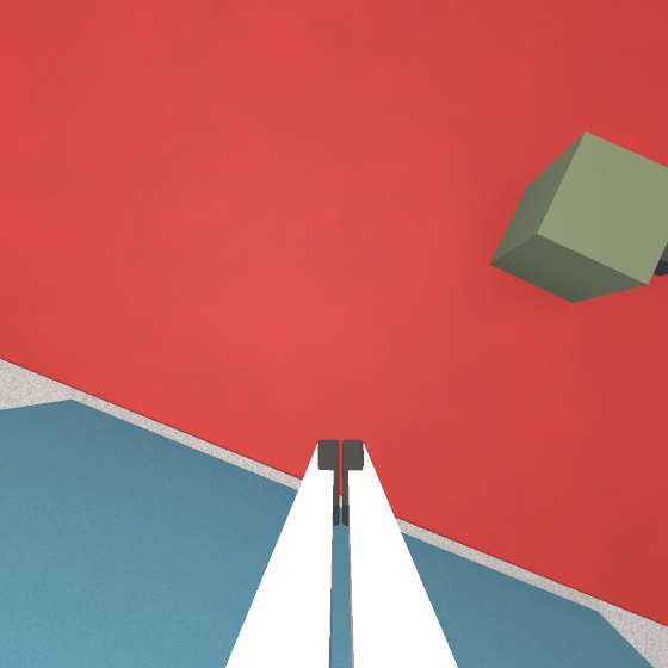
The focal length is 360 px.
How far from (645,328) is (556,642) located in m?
0.837

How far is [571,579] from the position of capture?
229 millimetres

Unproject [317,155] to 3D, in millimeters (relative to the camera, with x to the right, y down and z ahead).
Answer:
(-11, -126, 253)

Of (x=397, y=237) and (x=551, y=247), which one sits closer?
(x=551, y=247)

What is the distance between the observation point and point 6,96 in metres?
0.263

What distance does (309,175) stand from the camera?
25.2 centimetres

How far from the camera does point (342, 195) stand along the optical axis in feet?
0.821

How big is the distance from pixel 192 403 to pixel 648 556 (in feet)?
1.025

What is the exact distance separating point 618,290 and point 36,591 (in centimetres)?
64.8

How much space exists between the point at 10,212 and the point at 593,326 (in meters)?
0.414

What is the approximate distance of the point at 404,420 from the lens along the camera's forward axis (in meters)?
0.239

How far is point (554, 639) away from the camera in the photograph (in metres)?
0.734

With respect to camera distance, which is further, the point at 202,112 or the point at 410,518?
the point at 202,112

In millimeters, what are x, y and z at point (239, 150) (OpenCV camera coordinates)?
(-68, -130, 255)

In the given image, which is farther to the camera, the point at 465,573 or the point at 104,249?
the point at 465,573

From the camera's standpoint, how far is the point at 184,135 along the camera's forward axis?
257mm

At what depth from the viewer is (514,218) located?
0.778 ft
